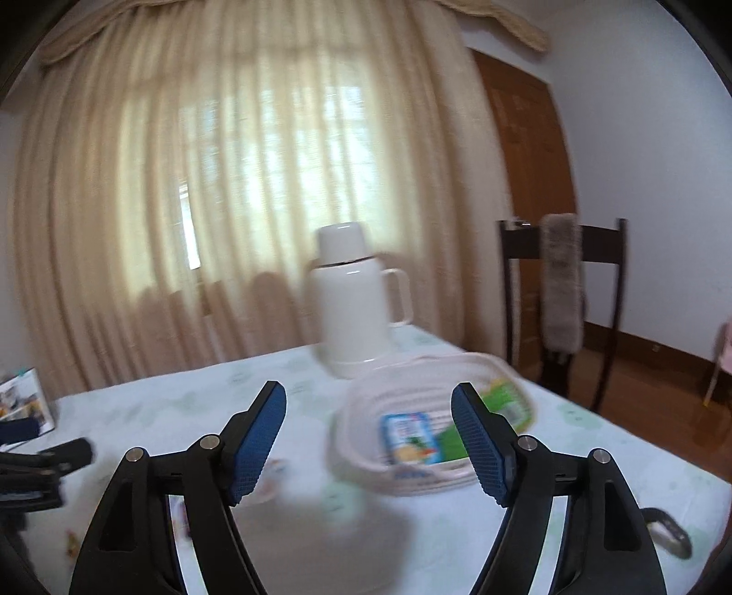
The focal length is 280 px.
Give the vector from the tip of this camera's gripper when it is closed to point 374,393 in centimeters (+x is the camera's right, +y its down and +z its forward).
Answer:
(0.7, 5.6, 17.5)

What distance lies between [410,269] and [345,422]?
93.1cm

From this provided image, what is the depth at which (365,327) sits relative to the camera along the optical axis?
0.433 metres

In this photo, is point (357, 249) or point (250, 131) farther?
point (250, 131)

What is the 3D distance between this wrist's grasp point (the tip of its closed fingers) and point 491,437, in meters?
0.066

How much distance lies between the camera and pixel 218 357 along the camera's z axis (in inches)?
35.76

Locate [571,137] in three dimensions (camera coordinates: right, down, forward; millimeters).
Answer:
(1543, -1298, 1403)

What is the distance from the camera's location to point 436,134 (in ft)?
3.304

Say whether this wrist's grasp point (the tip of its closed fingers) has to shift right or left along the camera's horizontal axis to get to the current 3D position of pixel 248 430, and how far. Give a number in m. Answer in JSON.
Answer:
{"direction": "left", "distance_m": 0.038}

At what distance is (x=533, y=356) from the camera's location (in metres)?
1.615

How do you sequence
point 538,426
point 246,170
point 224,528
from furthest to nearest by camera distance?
point 246,170 → point 538,426 → point 224,528

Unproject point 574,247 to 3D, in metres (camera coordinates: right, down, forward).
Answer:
(0.523, -0.157, 0.555)

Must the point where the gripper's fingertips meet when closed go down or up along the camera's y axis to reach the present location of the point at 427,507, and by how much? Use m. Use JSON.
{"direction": "down", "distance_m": 0.131}

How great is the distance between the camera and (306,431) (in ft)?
1.076

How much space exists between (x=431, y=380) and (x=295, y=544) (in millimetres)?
228

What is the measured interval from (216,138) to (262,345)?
0.750 metres

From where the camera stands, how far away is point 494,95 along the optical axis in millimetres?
1179

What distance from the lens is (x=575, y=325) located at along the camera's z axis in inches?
22.86

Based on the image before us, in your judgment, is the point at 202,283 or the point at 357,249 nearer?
the point at 357,249

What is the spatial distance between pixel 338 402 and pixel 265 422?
0.311m

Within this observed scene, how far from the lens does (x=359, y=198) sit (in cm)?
98.9

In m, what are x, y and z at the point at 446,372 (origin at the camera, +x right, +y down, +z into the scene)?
(0.092, 0.073, 0.311)

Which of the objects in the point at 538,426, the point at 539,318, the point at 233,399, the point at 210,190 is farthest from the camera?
the point at 210,190

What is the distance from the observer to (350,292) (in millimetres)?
417

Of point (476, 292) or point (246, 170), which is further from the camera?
point (476, 292)

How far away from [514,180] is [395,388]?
60.17 inches

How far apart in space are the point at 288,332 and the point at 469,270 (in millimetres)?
802
